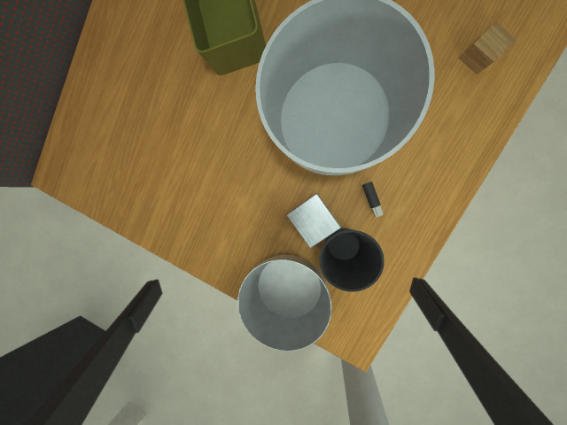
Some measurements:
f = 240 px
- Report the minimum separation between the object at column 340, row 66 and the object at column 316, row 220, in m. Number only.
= 0.025
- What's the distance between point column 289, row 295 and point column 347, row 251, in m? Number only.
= 0.121
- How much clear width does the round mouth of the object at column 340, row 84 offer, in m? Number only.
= 0.173
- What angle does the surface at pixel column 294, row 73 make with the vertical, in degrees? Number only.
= 4
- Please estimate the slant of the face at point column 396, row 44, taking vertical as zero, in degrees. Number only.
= 1
